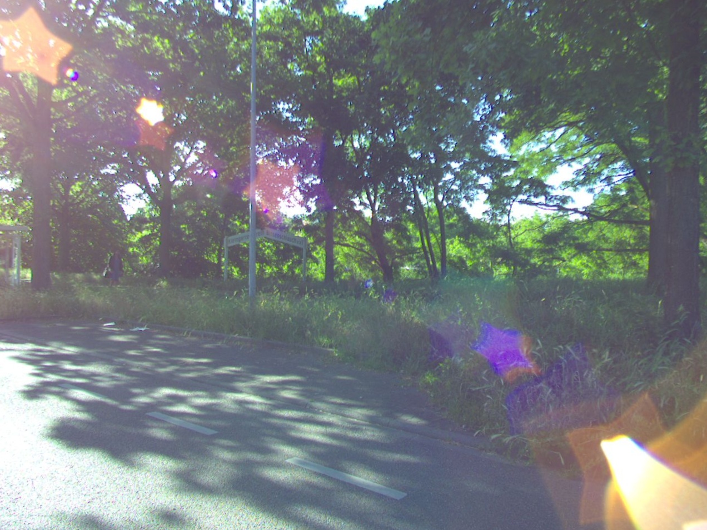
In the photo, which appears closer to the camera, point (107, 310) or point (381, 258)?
point (107, 310)

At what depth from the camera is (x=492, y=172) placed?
75.3 ft

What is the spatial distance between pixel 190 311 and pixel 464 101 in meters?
7.58

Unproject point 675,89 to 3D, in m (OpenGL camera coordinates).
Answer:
(3.11, 1.66, -5.54)

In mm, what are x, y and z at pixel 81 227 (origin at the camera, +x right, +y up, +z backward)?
(-16266, 2188, -32102)

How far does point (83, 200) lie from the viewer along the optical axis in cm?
3122

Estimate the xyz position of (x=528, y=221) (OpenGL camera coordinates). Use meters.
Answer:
(20.75, 5.01, -67.34)

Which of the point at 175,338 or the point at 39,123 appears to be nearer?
the point at 175,338

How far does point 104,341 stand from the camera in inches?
386

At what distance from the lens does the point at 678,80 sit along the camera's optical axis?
18.0 feet

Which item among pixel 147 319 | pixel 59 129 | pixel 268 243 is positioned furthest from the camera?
pixel 268 243

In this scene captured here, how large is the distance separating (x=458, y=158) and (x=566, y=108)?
17.2 metres

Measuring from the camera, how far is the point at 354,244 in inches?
1020

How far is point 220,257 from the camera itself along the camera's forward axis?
97.0 feet

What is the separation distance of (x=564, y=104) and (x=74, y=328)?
1019 centimetres

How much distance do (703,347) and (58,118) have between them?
1786 centimetres

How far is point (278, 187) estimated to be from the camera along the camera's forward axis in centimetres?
1874

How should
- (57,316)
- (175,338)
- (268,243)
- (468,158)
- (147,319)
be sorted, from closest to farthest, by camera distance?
(175,338) → (147,319) → (57,316) → (468,158) → (268,243)

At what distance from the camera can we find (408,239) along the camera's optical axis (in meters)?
25.6

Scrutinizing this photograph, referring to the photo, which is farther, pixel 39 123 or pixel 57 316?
pixel 39 123

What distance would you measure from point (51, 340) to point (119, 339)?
1.22 m

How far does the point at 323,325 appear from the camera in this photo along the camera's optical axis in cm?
845

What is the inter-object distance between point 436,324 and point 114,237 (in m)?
28.8
